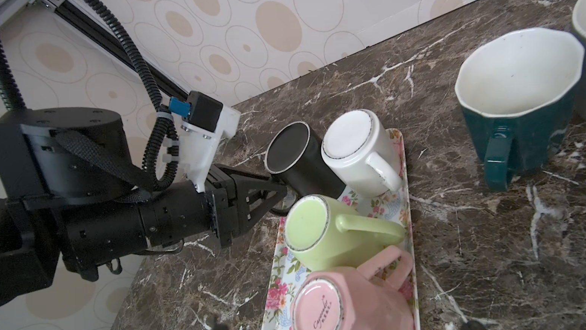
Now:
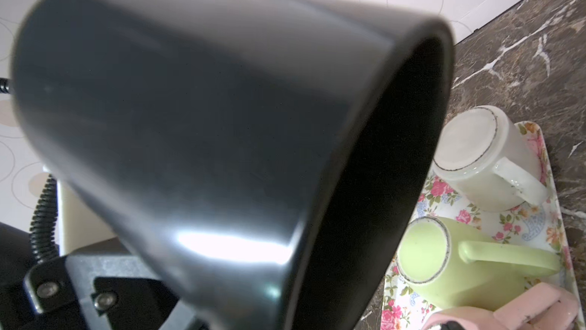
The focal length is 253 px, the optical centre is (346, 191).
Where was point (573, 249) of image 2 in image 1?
[414, 224]
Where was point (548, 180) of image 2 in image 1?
[403, 174]
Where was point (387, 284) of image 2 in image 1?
[275, 264]
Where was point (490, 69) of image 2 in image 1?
[375, 82]
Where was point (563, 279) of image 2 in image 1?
[406, 245]
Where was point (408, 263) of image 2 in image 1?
[294, 235]
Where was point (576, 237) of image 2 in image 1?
[417, 215]
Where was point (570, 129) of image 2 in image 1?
[420, 138]
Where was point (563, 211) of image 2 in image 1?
[411, 197]
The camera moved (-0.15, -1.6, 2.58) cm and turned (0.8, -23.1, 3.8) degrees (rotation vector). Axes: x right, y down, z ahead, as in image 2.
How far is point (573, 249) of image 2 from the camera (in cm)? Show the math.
Match in image 1: (414, 224)
Lens distortion: small
Corrected for the turn = (414, 224) rotated by (-0.8, 23.1, -3.8) degrees = (548, 226)
Shift in x = 548 - 573 = -25 px
Pixels from centre = 548 - 346 = 202 px
Depth = (focal length · move right - pixels from centre · move ahead) / shift = (253 · (-0.15) - 202 · 2.58) / (-25) = (-37.95 - 521.16) / (-25) = -559.11 / (-25) = 22.4 cm
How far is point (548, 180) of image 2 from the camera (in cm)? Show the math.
Match in image 1: (403, 174)
Lens distortion: small
Corrected for the turn = (403, 174) rotated by (-0.8, 23.1, -3.8) degrees = (527, 166)
Shift in x = 527 - 548 = -21 px
Pixels from centre = 527 - 346 = 181 px
Depth = (focal length · move right - pixels from centre · move ahead) / shift = (253 · (-0.15) - 181 · 2.58) / (-21) = (-37.95 - 466.98) / (-21) = -504.93 / (-21) = 24.0 cm
